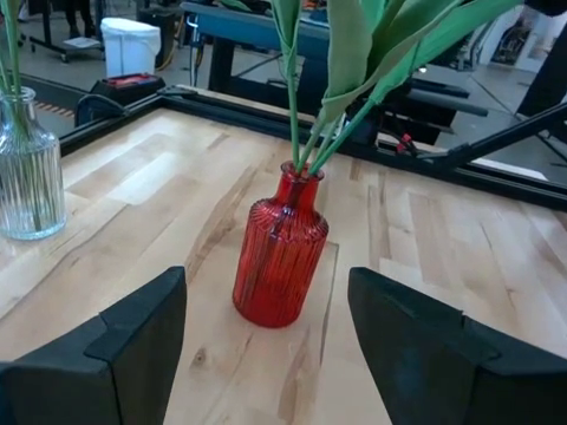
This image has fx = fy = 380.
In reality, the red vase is 5.4 cm wide.
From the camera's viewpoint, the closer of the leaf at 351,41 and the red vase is the leaf.
